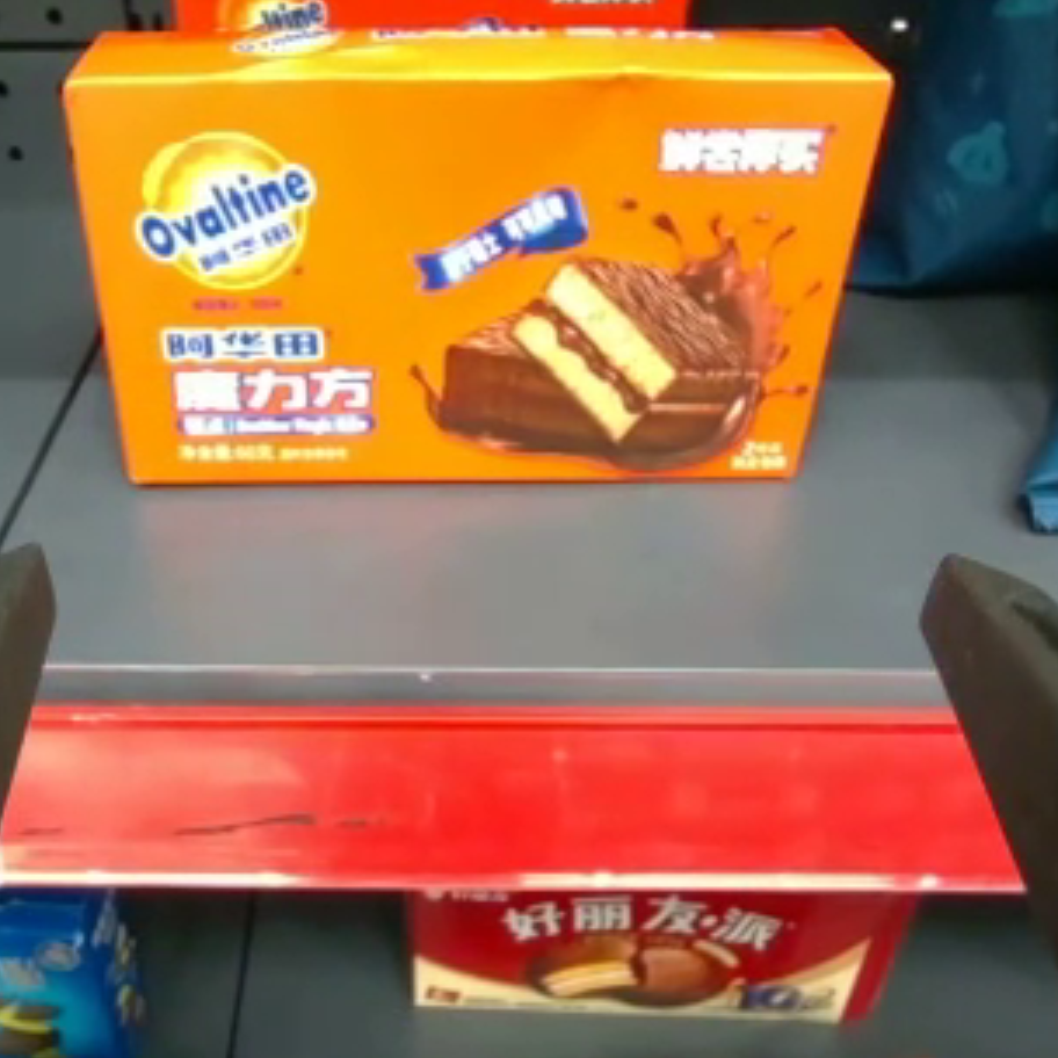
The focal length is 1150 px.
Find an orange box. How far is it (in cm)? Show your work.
Location: (475, 255)
Opposite edges: (93, 259), (852, 251)
Size in the image = √((852 - 93)² + (259 - 251)²) = 759 px
Real size ≈ 18.1 cm
Distance from the camera = focal length · real size / size in the image = 1150 · 18.1 / 759 = 27.4 cm
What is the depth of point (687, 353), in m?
0.293
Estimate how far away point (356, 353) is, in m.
0.287
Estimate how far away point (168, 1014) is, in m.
0.610
